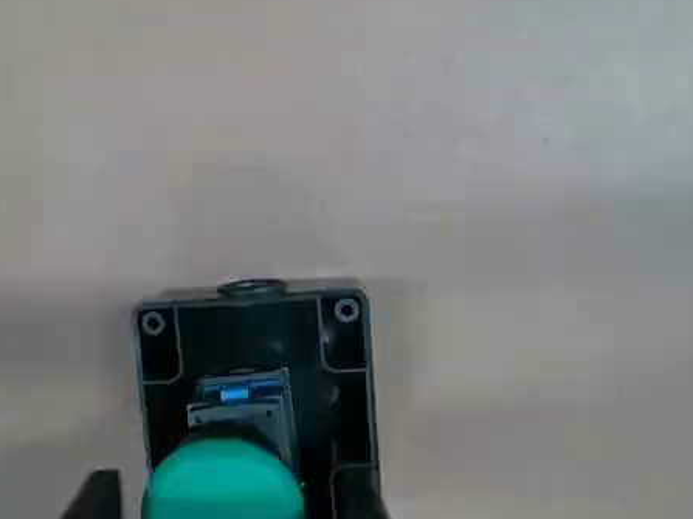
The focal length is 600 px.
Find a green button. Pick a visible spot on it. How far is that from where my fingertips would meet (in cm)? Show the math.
Where the fingertips would meet: at (235, 487), depth ≈ 15.6 cm
Green button: at (224, 505), depth ≈ 13.3 cm
Forward = object depth - fingertip depth = 13.3 - 15.6 = -2.3 cm
Right of the fingertips ≈ -0.1 cm
Down from the fingertips ≈ -0.4 cm
Straight-line distance = √(forward² + right² + down²) = √((-2.3)² + (-0.1)² + (-0.4)²) = 2.3 cm
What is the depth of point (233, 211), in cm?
20.7
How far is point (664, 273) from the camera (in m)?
0.20
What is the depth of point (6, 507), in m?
0.23
